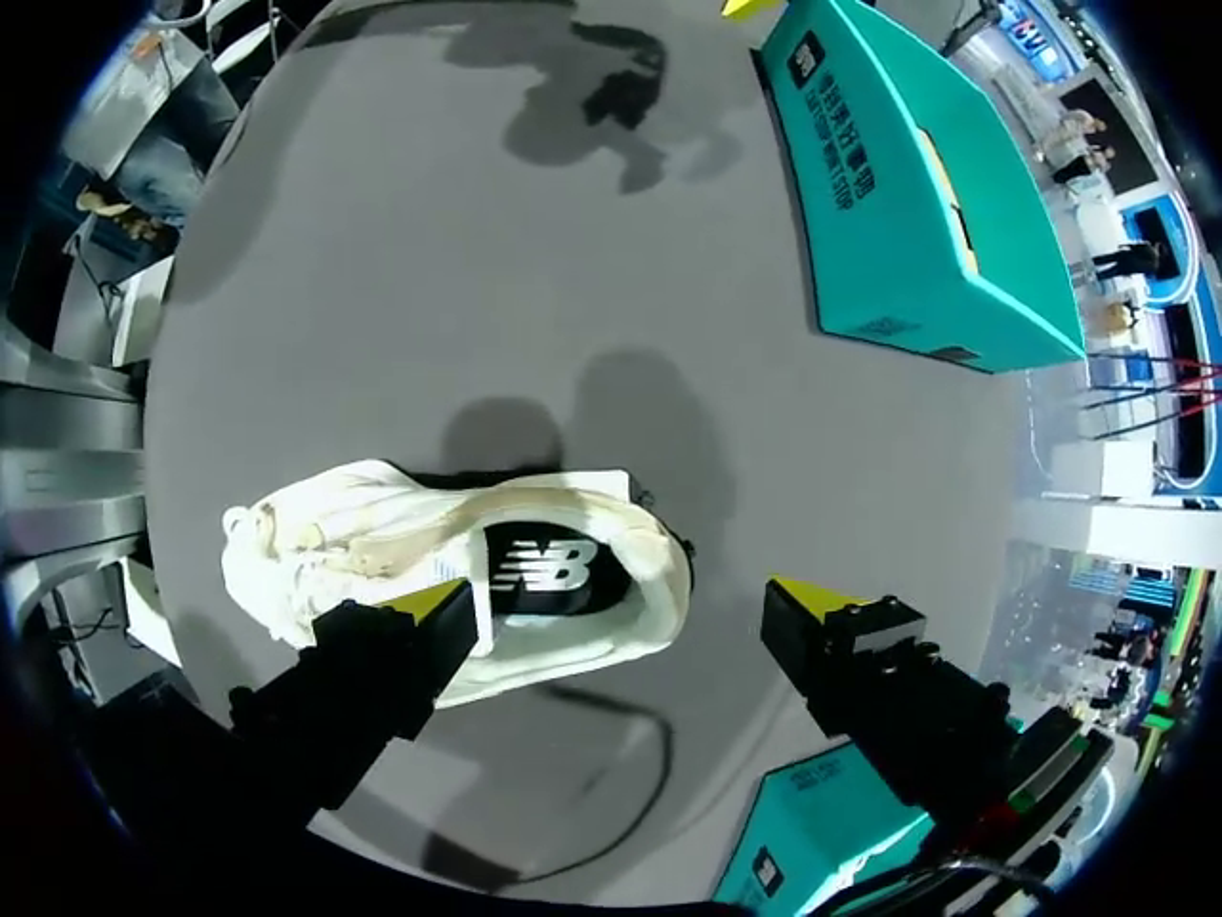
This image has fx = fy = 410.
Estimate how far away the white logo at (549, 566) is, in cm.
21.5
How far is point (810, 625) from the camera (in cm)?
7.6
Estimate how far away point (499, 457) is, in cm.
23.9
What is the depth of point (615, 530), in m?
0.155
